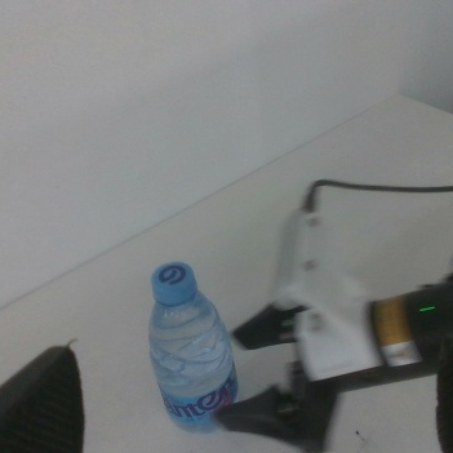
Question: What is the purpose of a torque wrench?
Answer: A torque wrench tightens a fastener to a specified torque.

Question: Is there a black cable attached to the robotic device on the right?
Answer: Yes, there is.

Question: Determine the physical width of the bottle near (191, 355). (in mm) Reply in plain English.
Answer: To grasp the bottle near (191, 355), the gripper must open about 65 millimeters.

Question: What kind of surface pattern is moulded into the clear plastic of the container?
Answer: Wavy, curved ridges

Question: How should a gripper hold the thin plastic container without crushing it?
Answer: Gently, around its middle

